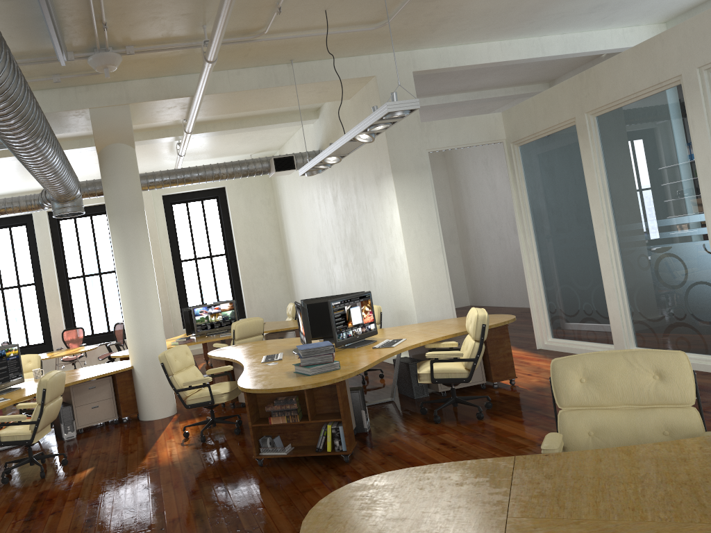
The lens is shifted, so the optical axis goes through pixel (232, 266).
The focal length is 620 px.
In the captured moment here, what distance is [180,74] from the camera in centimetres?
809

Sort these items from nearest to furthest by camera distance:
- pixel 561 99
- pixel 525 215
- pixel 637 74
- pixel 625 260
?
pixel 637 74 → pixel 625 260 → pixel 561 99 → pixel 525 215

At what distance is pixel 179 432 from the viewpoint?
721 centimetres

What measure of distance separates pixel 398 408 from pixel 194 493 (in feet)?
8.89

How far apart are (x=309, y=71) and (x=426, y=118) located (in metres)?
5.92

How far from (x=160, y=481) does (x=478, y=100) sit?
31.7 ft

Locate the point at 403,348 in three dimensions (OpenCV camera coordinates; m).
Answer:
(1.69, 0.80, 6.07)

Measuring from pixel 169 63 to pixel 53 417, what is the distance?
14.5 feet

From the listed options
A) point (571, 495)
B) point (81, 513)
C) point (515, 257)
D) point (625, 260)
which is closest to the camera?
point (571, 495)

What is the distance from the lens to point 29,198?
1111 centimetres

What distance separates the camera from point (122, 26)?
20.8 feet

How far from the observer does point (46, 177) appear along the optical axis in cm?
778

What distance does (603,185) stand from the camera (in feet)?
23.6

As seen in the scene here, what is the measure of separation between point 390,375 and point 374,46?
447 cm

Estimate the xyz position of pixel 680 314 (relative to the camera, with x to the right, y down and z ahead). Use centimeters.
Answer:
(471, 50, 647)

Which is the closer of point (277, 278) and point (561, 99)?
point (561, 99)

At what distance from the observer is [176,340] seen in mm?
10274

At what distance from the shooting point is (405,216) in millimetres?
8495

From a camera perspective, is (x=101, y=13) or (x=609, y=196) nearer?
(x=101, y=13)

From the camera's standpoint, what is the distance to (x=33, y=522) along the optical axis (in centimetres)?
497

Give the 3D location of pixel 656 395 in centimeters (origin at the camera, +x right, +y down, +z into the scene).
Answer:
(204, 62, 296)

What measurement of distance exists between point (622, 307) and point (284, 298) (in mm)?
8728

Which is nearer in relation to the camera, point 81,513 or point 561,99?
point 81,513
